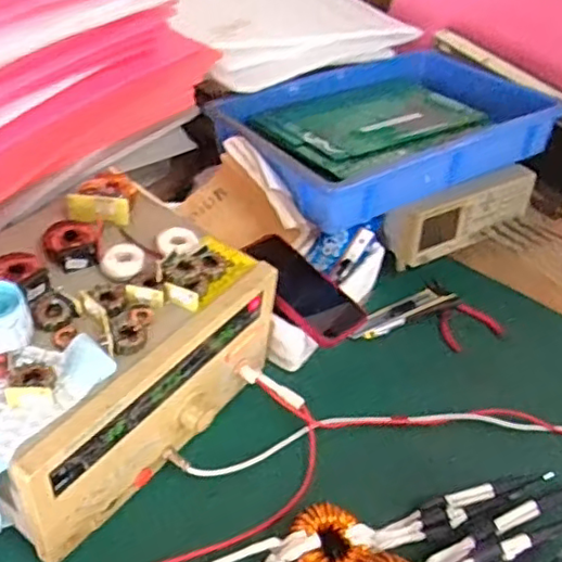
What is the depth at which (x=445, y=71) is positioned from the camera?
1.111m

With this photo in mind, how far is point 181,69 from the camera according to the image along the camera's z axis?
2.822ft

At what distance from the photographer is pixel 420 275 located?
37.91 inches

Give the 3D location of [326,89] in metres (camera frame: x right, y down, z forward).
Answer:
(0.068, -0.291, 1.026)

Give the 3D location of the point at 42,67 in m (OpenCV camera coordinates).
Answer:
(-0.255, -0.229, 0.711)

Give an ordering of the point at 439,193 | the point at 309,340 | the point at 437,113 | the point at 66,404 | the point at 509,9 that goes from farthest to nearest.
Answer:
the point at 509,9 > the point at 437,113 > the point at 439,193 > the point at 309,340 > the point at 66,404

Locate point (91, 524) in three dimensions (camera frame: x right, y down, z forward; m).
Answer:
(-0.179, 0.230, 0.630)

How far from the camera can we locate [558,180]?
1.057 meters

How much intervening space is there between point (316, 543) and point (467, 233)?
50.9cm

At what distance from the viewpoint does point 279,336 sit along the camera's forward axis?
0.791 meters

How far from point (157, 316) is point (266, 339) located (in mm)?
182

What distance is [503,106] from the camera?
1.032 metres

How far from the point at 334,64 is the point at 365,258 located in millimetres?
334

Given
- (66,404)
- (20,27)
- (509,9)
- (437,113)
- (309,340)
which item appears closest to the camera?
(66,404)

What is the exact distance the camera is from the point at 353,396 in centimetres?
85.0

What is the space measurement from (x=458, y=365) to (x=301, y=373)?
0.220 meters

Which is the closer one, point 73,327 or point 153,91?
point 73,327

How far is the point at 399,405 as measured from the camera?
0.858m

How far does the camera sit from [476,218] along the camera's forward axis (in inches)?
37.34

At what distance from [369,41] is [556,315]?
505 mm

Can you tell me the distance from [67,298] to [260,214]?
319mm

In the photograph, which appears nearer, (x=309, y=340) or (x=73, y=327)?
(x=73, y=327)

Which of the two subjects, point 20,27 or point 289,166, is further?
point 289,166
